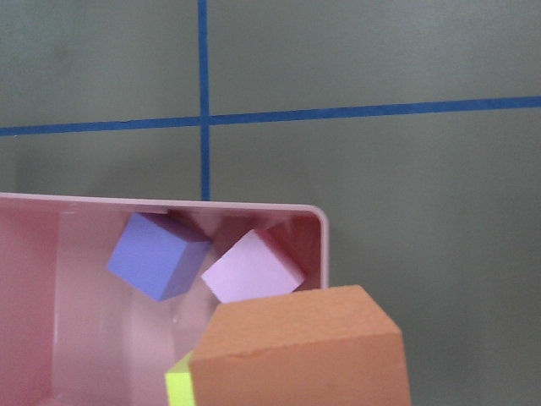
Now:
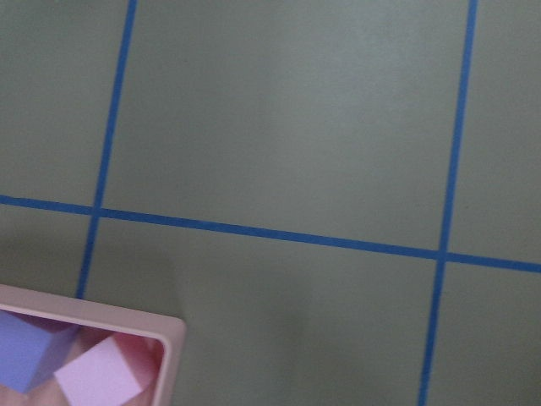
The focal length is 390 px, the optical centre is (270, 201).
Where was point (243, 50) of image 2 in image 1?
out of view
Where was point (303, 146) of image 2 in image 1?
out of view
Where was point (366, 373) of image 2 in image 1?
out of view
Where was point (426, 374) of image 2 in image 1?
out of view
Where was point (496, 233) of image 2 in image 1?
out of view
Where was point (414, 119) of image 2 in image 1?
out of view
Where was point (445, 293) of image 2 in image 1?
out of view
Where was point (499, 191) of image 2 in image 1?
out of view
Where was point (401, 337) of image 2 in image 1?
out of view
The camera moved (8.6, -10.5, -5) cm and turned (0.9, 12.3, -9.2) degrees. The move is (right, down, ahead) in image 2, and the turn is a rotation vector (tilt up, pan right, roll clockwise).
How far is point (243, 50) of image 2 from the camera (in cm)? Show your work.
In image 1: out of view, so can't triangulate
Estimated depth ≈ 45.7 cm
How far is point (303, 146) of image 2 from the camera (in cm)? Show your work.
In image 1: out of view, so can't triangulate
Estimated depth ≈ 44.8 cm
